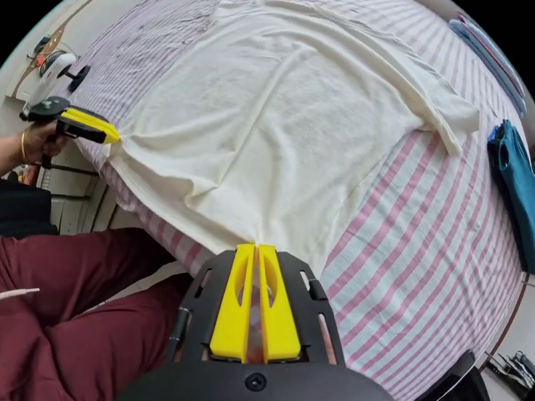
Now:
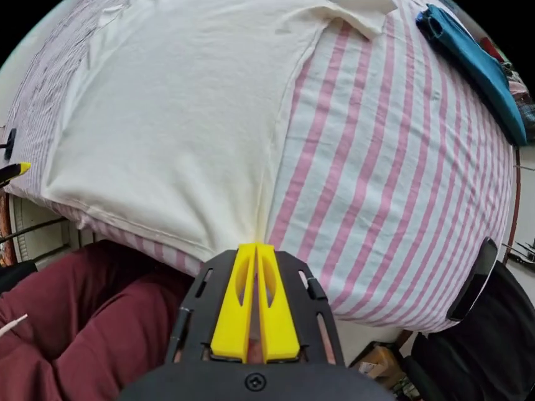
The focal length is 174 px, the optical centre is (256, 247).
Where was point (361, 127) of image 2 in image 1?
[410, 245]
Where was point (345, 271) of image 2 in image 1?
[352, 350]
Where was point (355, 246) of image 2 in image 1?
[367, 334]
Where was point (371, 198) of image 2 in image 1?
[393, 302]
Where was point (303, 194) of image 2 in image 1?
[348, 285]
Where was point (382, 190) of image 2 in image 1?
[404, 299]
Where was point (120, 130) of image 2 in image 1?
[211, 148]
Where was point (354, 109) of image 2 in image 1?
[411, 229]
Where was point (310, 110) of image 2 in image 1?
[380, 219]
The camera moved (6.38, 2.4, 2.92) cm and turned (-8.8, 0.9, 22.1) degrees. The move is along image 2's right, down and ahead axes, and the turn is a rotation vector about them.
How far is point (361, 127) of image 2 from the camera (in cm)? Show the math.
Match in image 1: (410, 245)
Lens distortion: too large to triangulate
Estimated depth: about 13.5 cm
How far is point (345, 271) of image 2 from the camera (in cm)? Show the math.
Match in image 1: (352, 350)
Lens distortion: too large to triangulate
Estimated depth: about 17.6 cm
